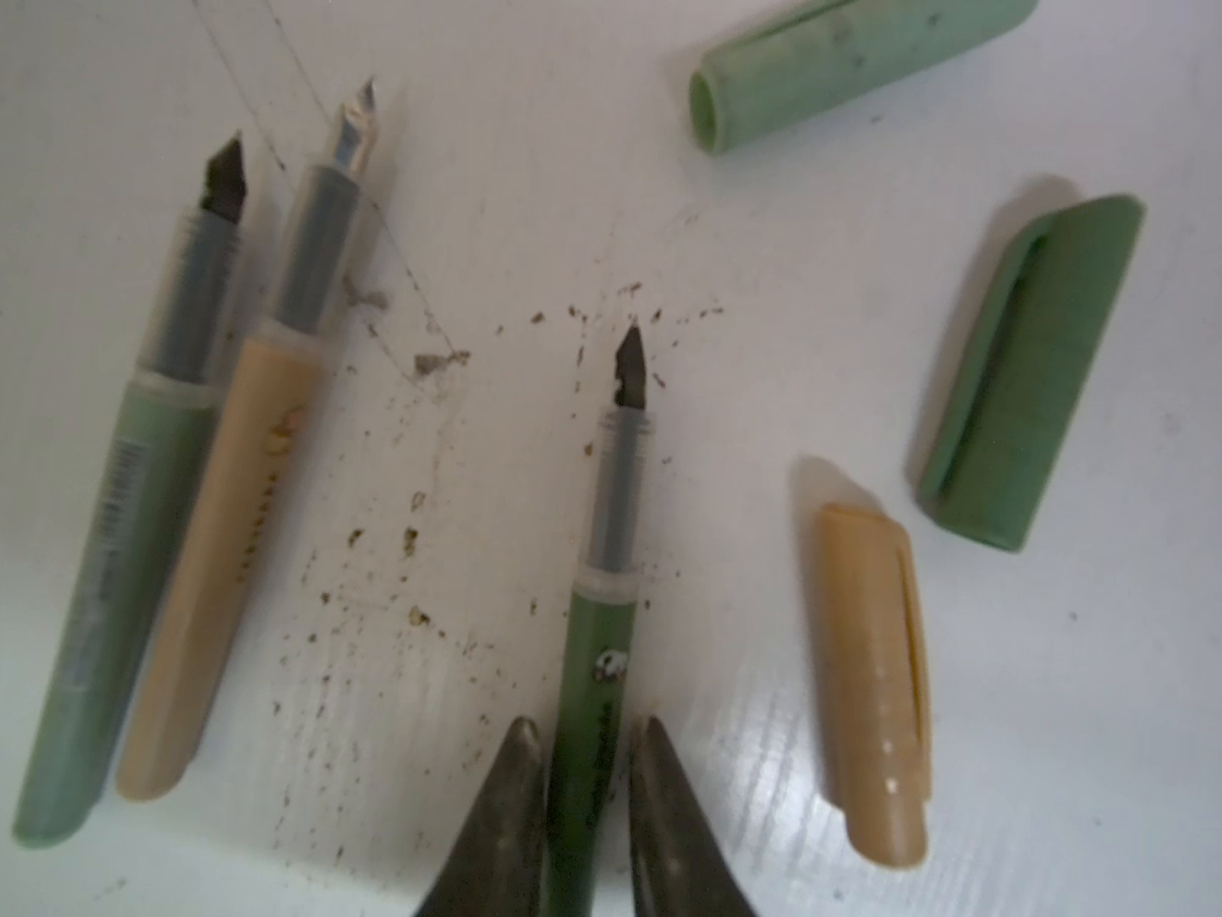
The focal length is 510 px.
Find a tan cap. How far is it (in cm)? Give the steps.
Pixel: (873, 644)
Edges: (857, 509), (890, 865)
Apparent span = sqrt((890 - 857)**2 + (865 - 509)**2) = 358 px
Real span ~ 5.7 cm
Distance = focal length * real span / apparent span = 510 * 5.7 / 358 = 8.1 cm
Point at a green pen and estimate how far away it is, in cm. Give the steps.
Pixel: (165, 418)
Edges: (44, 846), (242, 155)
Apparent span = sqrt((242 - 44)**2 + (846 - 155)**2) = 719 px
Real span ~ 12.1 cm
Distance = focal length * real span / apparent span = 510 * 12.1 / 719 = 8.6 cm
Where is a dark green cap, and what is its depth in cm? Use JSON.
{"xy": [1061, 269], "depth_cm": 8.4}
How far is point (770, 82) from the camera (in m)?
0.08
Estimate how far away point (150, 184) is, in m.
0.09
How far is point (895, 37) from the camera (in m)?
0.08
